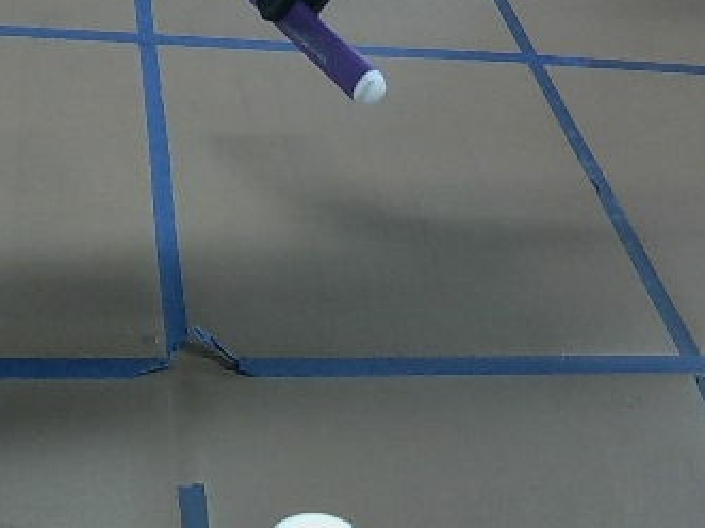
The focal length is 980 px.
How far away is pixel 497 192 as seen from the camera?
53.0 centimetres

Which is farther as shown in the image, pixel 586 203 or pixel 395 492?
pixel 586 203

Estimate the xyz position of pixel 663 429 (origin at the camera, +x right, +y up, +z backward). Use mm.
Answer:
(133, -71, -440)

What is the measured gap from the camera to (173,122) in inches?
20.25

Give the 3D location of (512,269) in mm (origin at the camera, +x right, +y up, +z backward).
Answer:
(77, -3, -491)

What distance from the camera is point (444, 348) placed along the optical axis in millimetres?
445

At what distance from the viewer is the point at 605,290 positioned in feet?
1.62

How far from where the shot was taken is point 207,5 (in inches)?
23.57

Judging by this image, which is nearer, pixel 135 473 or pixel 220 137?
pixel 135 473

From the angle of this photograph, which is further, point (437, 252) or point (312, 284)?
point (437, 252)

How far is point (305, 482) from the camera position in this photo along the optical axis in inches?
14.97

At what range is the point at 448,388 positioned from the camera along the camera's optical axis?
42.9cm

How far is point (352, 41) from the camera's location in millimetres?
601

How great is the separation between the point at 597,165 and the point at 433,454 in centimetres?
23.4

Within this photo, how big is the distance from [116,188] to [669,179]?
12.07 inches

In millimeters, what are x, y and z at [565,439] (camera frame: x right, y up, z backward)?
(88, -74, -423)

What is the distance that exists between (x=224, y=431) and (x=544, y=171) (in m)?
0.25

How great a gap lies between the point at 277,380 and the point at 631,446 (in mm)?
152

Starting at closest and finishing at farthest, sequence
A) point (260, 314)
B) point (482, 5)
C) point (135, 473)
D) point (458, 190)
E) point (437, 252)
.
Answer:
1. point (135, 473)
2. point (260, 314)
3. point (437, 252)
4. point (458, 190)
5. point (482, 5)

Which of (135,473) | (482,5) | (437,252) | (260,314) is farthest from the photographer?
(482,5)

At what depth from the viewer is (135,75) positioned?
1.758 ft

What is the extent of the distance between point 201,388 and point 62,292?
7.7 cm

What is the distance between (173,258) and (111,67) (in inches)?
5.85
